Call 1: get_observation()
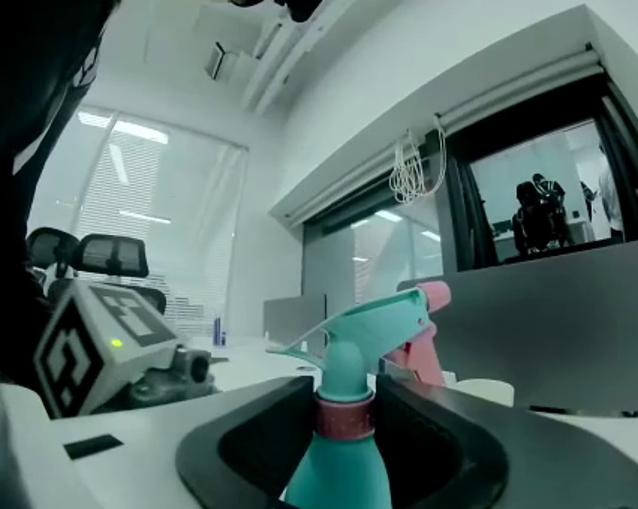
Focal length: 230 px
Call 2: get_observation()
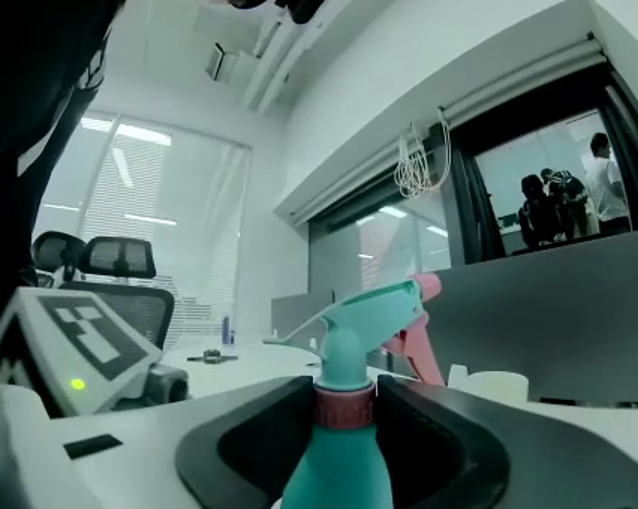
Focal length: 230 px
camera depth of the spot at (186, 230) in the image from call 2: 162 cm.
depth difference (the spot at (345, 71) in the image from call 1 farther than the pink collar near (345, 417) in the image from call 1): 122 cm.
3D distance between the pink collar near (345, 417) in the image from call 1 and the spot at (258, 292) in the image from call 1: 178 cm.
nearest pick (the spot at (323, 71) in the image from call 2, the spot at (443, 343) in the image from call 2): The spot at (443, 343) in the image from call 2.
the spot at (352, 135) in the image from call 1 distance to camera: 105 cm.
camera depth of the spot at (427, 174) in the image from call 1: 95 cm.
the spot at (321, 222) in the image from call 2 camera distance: 204 cm.
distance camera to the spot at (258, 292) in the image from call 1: 179 cm.
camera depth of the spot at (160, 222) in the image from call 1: 154 cm.
